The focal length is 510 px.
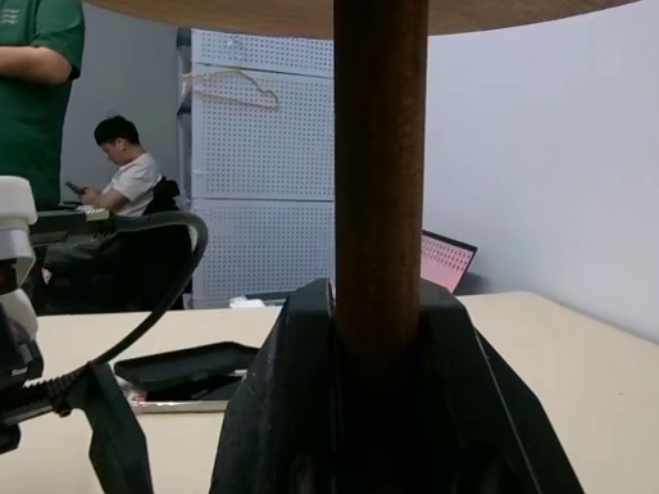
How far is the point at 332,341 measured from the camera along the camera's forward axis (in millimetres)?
73

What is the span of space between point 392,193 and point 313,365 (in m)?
0.025

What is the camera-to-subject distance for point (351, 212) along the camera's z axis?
6.9 cm

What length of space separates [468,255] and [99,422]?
2.767 feet

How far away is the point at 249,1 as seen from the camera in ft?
0.294

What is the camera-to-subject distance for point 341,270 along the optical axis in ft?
0.236

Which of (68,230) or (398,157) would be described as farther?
(68,230)

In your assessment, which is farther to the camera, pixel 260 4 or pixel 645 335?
pixel 645 335

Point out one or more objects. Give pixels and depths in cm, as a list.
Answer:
- rod (380,195): 6.8 cm

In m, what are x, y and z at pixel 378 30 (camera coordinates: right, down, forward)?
(0.006, -0.029, 0.067)

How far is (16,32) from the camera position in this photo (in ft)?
3.707

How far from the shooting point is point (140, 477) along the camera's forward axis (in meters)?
0.166

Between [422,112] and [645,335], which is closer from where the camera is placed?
[422,112]

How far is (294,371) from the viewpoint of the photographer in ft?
0.212

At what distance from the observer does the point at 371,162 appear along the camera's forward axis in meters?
0.068

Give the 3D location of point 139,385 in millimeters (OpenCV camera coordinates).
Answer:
(-172, 125, 449)

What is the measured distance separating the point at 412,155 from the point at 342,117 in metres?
0.011
